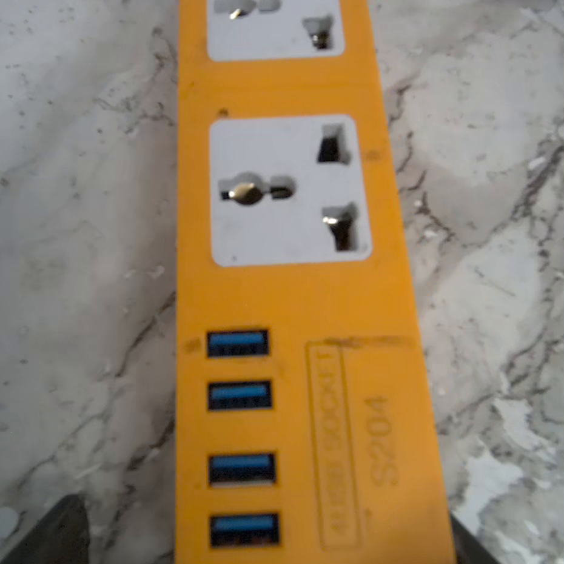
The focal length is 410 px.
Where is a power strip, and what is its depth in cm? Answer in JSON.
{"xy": [312, 497], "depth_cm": 6.9}
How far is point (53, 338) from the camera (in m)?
0.112
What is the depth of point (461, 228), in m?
0.119
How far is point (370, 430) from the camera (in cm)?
7.2
